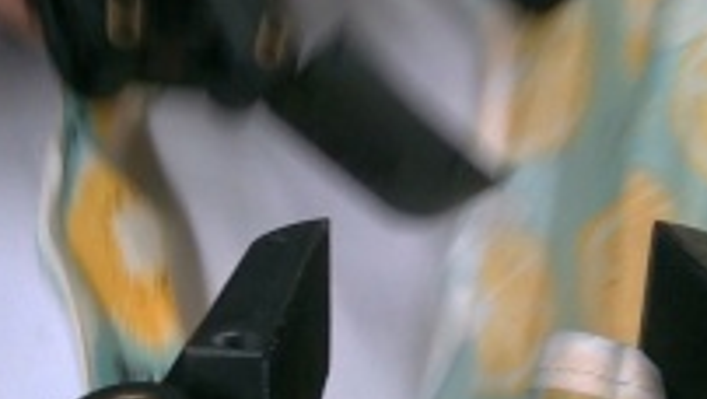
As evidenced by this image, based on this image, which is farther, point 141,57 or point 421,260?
point 421,260

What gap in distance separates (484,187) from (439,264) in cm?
4.1

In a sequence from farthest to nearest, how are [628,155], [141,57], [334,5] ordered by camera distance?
[334,5] > [628,155] > [141,57]

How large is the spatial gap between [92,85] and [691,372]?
0.09m

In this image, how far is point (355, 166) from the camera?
0.13 m

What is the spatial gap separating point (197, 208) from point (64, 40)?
7.3cm

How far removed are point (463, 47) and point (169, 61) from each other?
3.91 inches

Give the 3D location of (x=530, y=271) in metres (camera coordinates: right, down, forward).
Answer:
(0.037, 0.015, 0.155)

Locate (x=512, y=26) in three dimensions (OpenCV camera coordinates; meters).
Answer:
(0.041, -0.045, 0.194)

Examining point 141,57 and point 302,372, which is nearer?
point 302,372

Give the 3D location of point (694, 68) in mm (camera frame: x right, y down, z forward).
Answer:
(77, -29, 165)

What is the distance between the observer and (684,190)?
153mm

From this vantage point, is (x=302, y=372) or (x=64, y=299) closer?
(x=302, y=372)

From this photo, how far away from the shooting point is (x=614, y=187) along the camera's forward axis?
0.16 meters

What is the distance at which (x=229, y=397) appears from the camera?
7.1 centimetres

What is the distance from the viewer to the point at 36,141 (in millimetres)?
201

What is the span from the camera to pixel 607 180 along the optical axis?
0.527ft

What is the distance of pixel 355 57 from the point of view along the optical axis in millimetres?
121

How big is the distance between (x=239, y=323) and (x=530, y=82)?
12.3 centimetres

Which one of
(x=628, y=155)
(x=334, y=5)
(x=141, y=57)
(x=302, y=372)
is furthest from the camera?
(x=334, y=5)

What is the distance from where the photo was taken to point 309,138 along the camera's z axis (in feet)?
0.42

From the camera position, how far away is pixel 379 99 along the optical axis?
0.12m

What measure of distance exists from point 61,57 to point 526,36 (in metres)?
0.12
